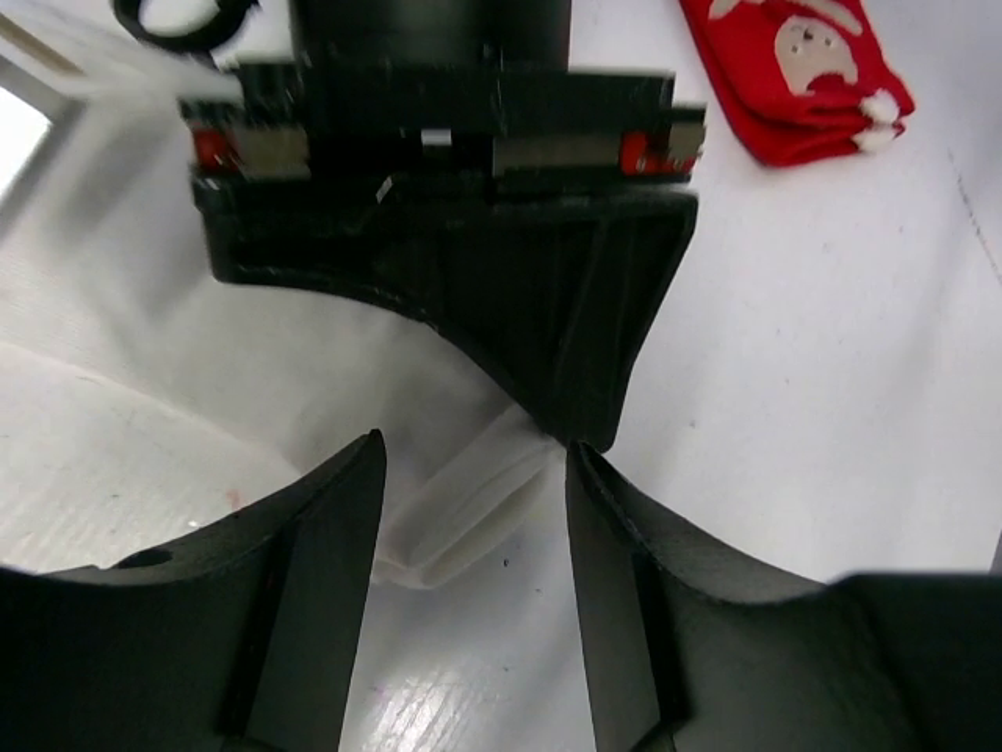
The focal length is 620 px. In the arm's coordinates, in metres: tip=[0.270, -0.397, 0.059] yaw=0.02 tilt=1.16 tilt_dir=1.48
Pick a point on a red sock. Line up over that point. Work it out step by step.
Red sock: at (805, 85)
Going straight down, the gripper lands at: (452, 467)
Error right in the picture ≈ 0.138 m
Error up in the picture ≈ 0.159 m
Picture right, in the arm's axes = (cos(yaw), sin(yaw)) = (cos(0.02), sin(0.02)) = (1.000, 0.020)
Picture up, in the arm's axes = (-sin(yaw), cos(yaw)) = (-0.020, 1.000)
Move = error right × picture right + error up × picture up = 0.138 × (1.000, 0.020) + 0.159 × (-0.020, 1.000) = (0.135, 0.162) m
New position = tip + move = (0.270, -0.397) + (0.135, 0.162) = (0.405, -0.235) m
Distance to move = √(0.135² + 0.162²) = 0.211 m
Lined up to begin with (within 0.02 m)? 0.211 ≥ 0.02, so no
